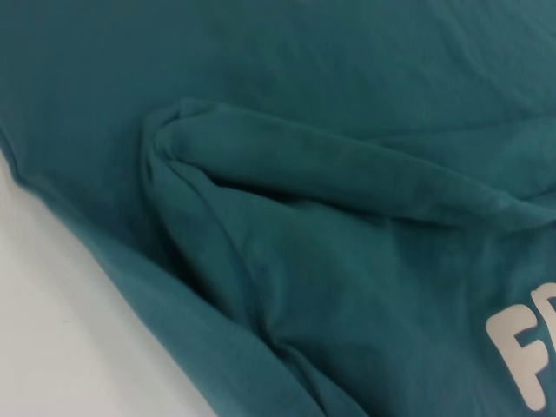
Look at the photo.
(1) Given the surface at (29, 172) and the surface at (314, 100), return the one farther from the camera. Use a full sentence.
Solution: Between the surface at (314, 100) and the surface at (29, 172), the one that lies farther from the camera is the surface at (314, 100).
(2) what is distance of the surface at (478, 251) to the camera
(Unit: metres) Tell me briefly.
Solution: The camera depth at the surface at (478, 251) is 0.291 metres.
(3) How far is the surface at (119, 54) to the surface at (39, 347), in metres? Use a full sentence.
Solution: A straight line from the surface at (119, 54) to the surface at (39, 347) would be 0.151 metres long.
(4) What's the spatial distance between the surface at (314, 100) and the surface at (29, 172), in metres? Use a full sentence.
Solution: A string stretched from the surface at (314, 100) to the surface at (29, 172) would measure 0.155 metres.
